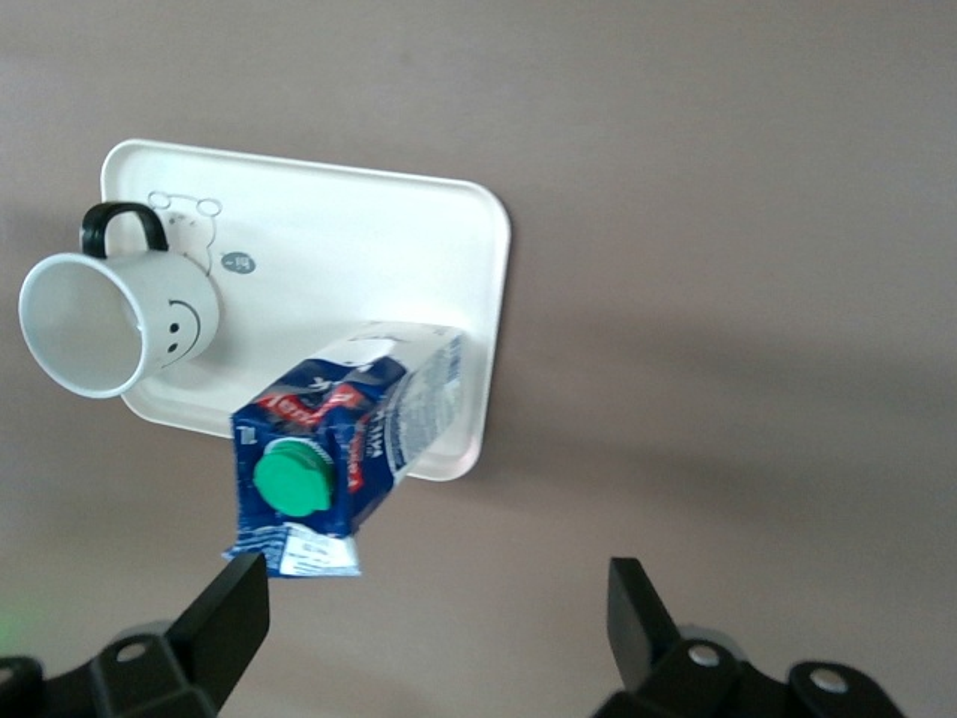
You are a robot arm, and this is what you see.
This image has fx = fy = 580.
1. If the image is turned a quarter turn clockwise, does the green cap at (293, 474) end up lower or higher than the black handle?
Lower
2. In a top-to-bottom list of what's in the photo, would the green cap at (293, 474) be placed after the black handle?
Yes
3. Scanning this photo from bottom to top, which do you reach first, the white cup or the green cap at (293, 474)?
The green cap
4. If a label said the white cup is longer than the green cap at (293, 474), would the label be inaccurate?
No
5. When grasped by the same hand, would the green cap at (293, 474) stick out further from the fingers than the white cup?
No
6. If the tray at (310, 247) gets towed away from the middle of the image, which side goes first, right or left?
Left
